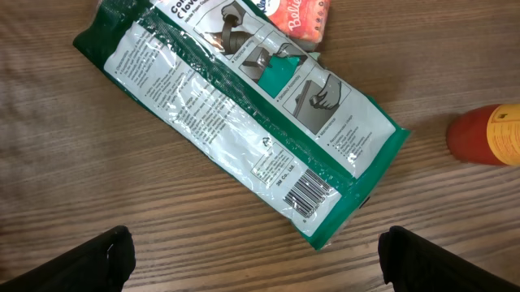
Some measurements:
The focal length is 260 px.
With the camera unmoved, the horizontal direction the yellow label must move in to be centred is left.
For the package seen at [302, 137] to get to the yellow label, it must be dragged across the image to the right.
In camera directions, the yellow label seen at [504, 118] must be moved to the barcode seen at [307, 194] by 0.177 metres to the left, 0.067 metres down and 0.001 metres back.
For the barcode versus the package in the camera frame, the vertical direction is down.
